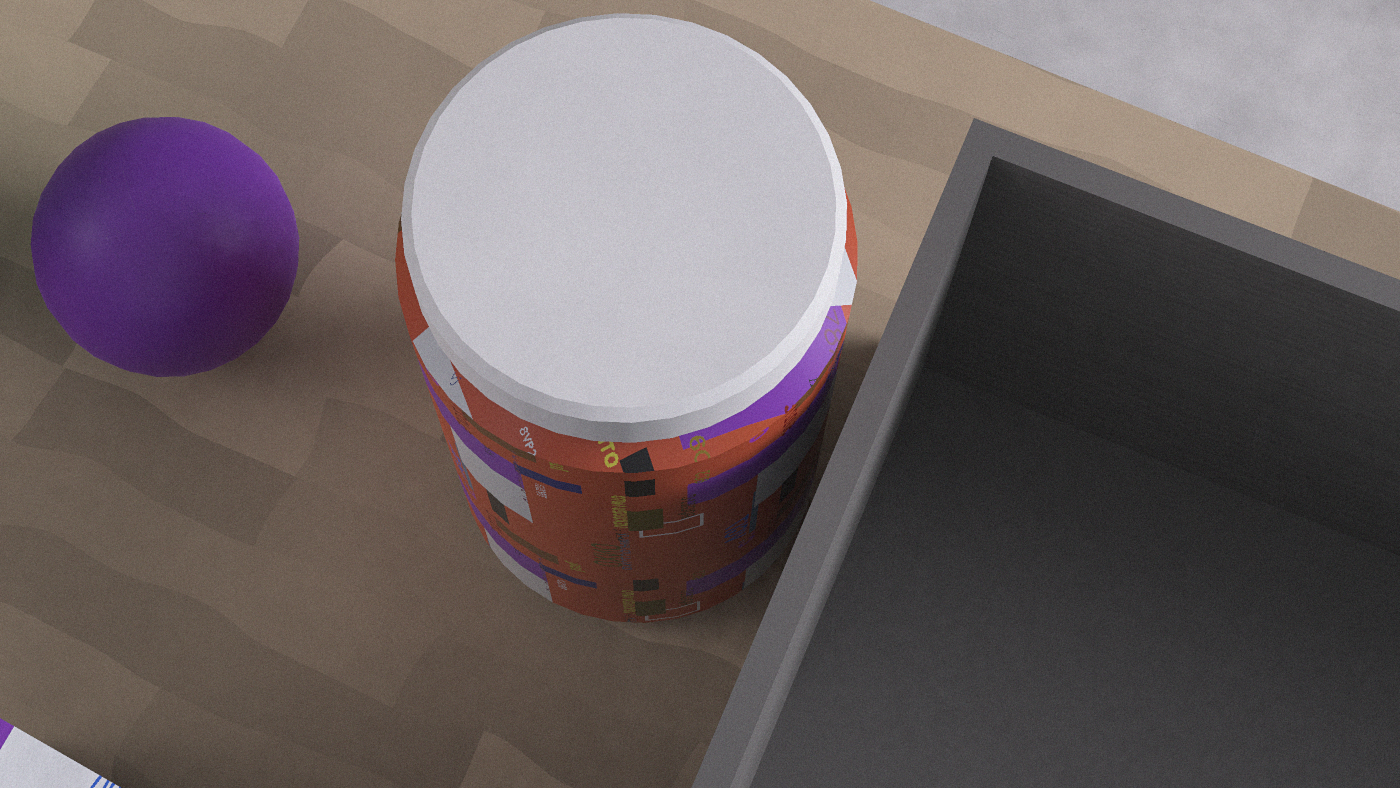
distant one of the ball seen at (165, 246), the jar seen at (629, 307) - the ball
the surface at (1109, 587) distance to camera - 48.2 cm
the surface at (708, 629) camera distance - 48.1 cm
